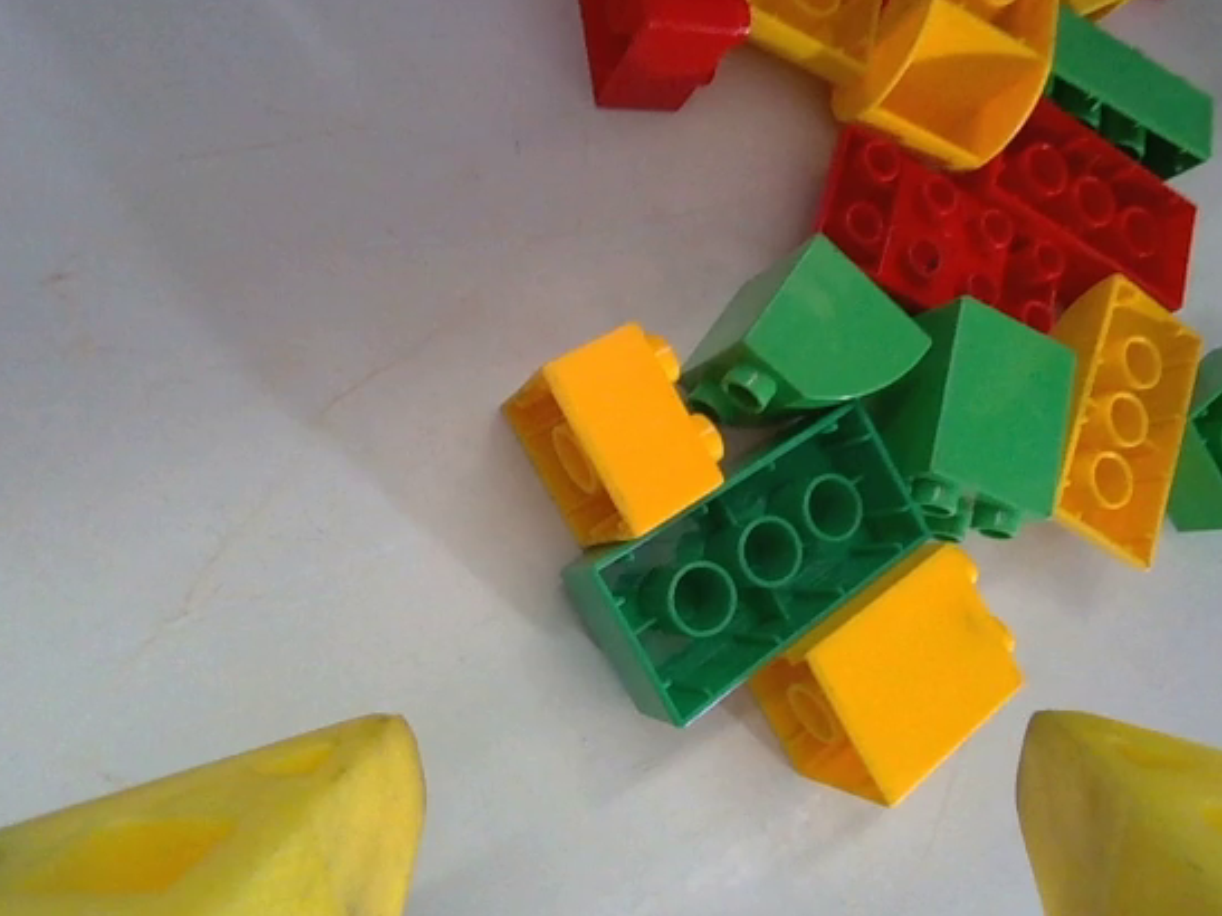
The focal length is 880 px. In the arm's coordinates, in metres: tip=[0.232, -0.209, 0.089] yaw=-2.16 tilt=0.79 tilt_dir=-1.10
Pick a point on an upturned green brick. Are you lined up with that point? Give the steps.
Upturned green brick: pixel (749, 559)
Where the gripper would land, going straight down: (539, 705)
Gap right in the image ≈ 0.035 m
Gap up in the image ≈ 0.027 m
Image right, in the arm's axes = (cos(yaw), sin(yaw)) = (cos(-2.16), sin(-2.16)) = (-0.556, -0.831)
Image up, in the arm's axes = (-sin(yaw), cos(yaw)) = (0.831, -0.556)
Move = gap right × image right + gap up × image up = 0.035 × (-0.556, -0.831) + 0.027 × (0.831, -0.556) = (0.003, -0.044) m
New position = tip + move = (0.232, -0.209) + (0.003, -0.044) = (0.235, -0.253) m
Length of the move = √(0.003² + (-0.044)²) = 0.044 m
Lined up (within 0.02 m)? 0.044 ≥ 0.02, so no
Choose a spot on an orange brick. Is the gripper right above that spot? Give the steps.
Orange brick: pixel (894, 671)
Where the gripper would land, going straight down: (539, 705)
Gap right in the image ≈ 0.056 m
Gap up in the image ≈ 0.006 m
Image right, in the arm's axes = (cos(yaw), sin(yaw)) = (cos(-2.16), sin(-2.16)) = (-0.556, -0.831)
Image up, in the arm's axes = (-sin(yaw), cos(yaw)) = (0.831, -0.556)
Move = gap right × image right + gap up × image up = 0.056 × (-0.556, -0.831) + 0.006 × (0.831, -0.556) = (-0.026, -0.050) m
New position = tip + move = (0.232, -0.209) + (-0.026, -0.050) = (0.206, -0.259) m
Length of the move = √((-0.026)² + (-0.050)²) = 0.056 m
Lined up (within 0.02 m)? 0.056 ≥ 0.02, so no
